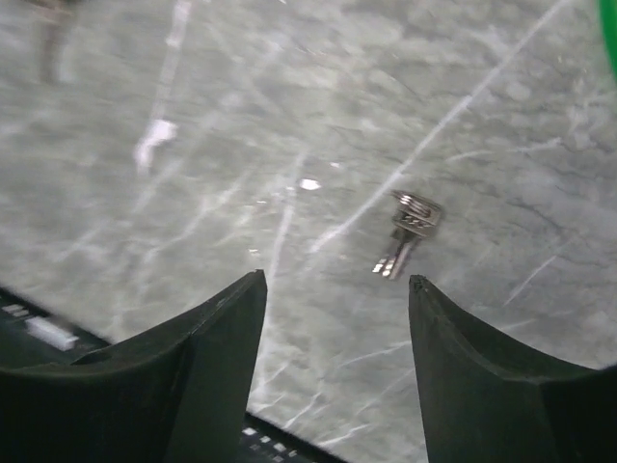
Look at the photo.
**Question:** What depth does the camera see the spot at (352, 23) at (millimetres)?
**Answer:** around 177 millimetres

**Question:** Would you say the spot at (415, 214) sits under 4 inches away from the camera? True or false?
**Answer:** false

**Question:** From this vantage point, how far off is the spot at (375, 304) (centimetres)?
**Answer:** around 20.2 centimetres

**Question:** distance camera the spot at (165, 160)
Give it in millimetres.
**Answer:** around 219 millimetres

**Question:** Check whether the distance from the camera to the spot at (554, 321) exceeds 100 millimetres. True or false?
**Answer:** true

